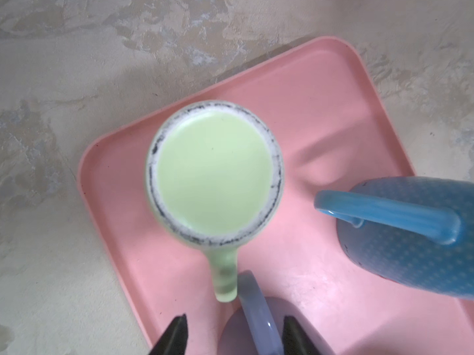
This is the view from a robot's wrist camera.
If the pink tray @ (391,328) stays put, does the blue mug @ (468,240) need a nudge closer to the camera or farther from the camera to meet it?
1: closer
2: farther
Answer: 2
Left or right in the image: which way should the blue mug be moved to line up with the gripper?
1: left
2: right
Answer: 1
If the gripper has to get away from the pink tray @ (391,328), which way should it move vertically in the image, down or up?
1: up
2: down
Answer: 1
